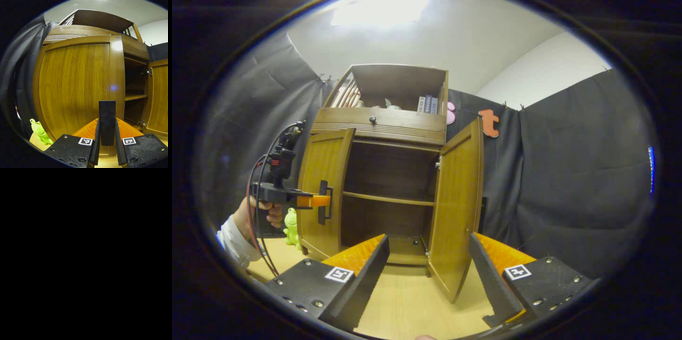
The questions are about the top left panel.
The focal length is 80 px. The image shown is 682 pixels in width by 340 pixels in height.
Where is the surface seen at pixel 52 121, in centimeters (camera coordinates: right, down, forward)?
(-9.7, 11.1, 17.1)

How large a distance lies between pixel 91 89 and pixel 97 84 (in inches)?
0.69

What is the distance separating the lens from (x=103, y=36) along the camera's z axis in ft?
0.514

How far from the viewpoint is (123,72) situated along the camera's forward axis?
0.142m

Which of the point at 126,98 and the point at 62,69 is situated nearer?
the point at 62,69

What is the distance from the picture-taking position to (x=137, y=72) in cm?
40.6

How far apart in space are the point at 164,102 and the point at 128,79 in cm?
35.9

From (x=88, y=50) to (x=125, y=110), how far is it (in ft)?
2.046

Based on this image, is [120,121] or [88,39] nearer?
[120,121]

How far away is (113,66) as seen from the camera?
0.148 m

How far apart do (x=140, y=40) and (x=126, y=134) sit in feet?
2.052

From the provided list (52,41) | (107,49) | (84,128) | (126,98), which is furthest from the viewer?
(126,98)

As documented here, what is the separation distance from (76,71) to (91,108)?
96 millimetres

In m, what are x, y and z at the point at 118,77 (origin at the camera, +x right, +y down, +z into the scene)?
(0.073, -0.016, 0.144)

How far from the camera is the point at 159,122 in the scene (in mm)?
191

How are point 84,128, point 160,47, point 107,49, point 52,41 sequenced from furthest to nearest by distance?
point 160,47 → point 52,41 → point 107,49 → point 84,128

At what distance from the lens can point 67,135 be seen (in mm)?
67

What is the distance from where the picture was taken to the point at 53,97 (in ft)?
0.556

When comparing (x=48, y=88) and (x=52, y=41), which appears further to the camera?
(x=52, y=41)

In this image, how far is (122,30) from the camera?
1.715 feet

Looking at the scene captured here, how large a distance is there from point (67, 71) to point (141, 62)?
0.387 meters

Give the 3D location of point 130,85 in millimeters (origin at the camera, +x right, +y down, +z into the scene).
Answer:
(349, 15, 485)

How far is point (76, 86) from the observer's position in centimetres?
16.1
